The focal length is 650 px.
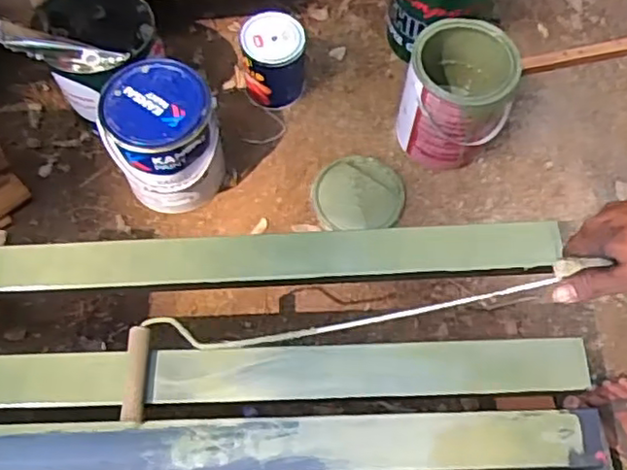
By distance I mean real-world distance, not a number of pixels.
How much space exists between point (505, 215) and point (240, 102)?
511mm

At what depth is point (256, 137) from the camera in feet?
3.785

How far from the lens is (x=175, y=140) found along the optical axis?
934mm

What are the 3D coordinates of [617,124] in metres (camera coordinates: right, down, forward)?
(0.550, -0.199, 1.177)

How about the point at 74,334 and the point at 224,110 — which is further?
the point at 224,110

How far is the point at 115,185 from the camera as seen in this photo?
44.18 inches

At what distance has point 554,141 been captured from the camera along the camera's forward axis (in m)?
1.164

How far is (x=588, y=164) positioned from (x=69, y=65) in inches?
34.28

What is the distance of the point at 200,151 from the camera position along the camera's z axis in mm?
978

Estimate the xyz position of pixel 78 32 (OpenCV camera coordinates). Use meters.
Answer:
(-0.410, -0.353, 1.136)

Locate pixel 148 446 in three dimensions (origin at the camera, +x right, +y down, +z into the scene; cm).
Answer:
(-17.2, 22.0, 68.0)

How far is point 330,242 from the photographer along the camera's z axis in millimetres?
761

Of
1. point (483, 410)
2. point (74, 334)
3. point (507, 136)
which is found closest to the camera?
point (483, 410)

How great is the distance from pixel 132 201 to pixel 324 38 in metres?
0.484

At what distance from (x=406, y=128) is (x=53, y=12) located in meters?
0.627

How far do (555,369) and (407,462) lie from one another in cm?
18.9

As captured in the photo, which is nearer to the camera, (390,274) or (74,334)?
(390,274)

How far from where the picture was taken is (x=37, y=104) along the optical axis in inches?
47.17

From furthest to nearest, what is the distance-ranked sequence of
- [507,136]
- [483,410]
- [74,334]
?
[507,136] > [74,334] > [483,410]

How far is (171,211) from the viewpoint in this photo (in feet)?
3.586

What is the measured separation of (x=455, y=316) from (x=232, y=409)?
0.452 meters

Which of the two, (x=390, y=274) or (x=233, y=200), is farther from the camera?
(x=233, y=200)

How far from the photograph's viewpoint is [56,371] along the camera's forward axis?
28.19 inches
